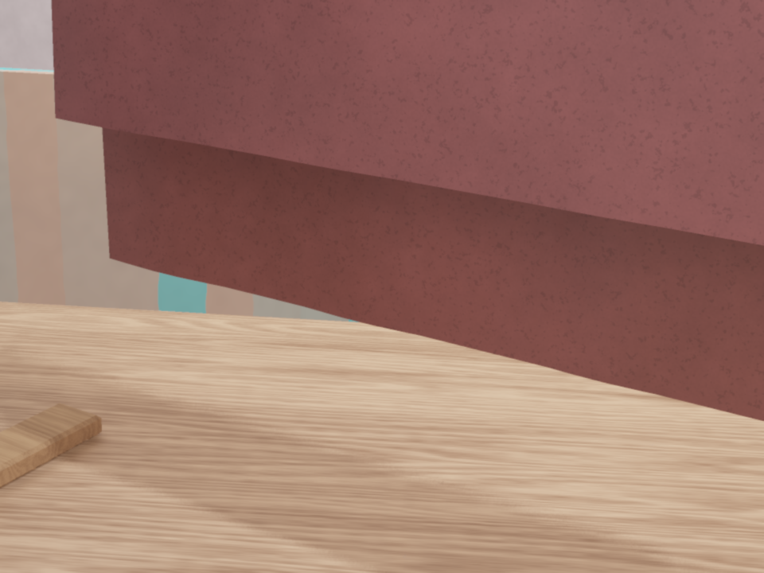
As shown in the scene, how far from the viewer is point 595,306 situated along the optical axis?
1.200 feet

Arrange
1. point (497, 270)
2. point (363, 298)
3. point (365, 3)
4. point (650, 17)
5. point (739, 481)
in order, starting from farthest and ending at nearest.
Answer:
point (739, 481) → point (363, 298) → point (497, 270) → point (365, 3) → point (650, 17)

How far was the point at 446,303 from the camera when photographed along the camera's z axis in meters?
0.395

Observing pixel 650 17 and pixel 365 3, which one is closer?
pixel 650 17

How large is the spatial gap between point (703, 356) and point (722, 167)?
71 mm

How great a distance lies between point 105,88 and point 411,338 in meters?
0.378

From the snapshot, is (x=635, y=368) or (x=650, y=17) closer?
(x=650, y=17)

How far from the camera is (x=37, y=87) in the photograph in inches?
37.42

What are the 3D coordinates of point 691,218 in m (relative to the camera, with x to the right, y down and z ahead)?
(0.088, -0.019, 0.316)

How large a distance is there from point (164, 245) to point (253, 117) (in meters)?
0.092

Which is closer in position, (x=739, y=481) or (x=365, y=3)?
(x=365, y=3)

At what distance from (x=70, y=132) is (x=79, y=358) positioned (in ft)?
1.095

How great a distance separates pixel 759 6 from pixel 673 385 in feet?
0.413

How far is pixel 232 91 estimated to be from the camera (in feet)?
1.257

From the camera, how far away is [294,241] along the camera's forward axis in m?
0.420

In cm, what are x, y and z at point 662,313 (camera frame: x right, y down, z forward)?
(9.0, 0.9, 35.6)

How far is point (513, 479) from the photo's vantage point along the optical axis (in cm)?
57.4

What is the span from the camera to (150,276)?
1.004 m

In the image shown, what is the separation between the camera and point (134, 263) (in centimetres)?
46.2

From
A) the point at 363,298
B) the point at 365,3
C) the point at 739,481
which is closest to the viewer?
the point at 365,3

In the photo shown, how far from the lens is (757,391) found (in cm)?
34.8

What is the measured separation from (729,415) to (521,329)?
1.066 feet

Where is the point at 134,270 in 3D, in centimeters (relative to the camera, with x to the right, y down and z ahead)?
(-22.4, -1.4, 100.3)
